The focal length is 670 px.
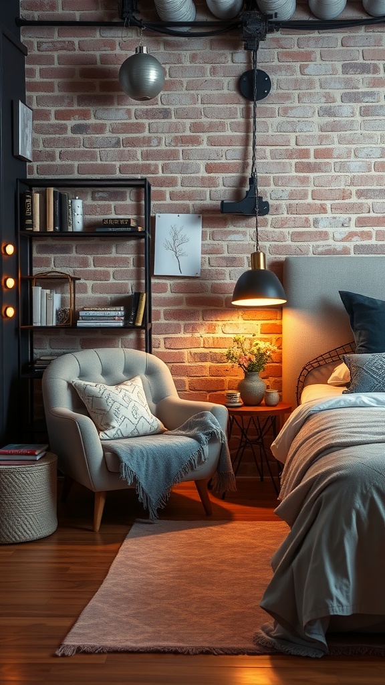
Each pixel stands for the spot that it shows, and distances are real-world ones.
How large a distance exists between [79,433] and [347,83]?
2.77 meters

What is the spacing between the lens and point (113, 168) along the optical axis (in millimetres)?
4316

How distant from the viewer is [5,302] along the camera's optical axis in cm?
391

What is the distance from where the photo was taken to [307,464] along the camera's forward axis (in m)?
2.57

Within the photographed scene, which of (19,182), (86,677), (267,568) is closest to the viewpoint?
(86,677)

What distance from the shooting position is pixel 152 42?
429 cm

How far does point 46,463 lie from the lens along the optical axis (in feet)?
10.7

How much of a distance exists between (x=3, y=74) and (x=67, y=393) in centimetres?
187

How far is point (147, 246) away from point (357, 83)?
1.68m

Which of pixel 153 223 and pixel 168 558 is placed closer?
pixel 168 558

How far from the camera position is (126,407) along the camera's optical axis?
3594 mm

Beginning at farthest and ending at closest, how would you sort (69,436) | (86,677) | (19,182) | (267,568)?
(19,182), (69,436), (267,568), (86,677)

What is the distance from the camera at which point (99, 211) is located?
4328mm

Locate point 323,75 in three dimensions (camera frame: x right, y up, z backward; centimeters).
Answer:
(83, 169, -425)

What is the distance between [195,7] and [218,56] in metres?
0.33

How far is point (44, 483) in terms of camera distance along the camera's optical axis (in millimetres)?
3225

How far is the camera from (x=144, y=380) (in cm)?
398

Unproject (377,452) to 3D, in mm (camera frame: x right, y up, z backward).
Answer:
(621, -368, -2250)

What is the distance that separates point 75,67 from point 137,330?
5.63 feet

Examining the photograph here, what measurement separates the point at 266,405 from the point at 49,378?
1274 millimetres

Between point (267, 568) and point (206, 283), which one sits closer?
point (267, 568)

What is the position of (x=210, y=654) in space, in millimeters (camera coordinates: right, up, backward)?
(55, -968, -2088)
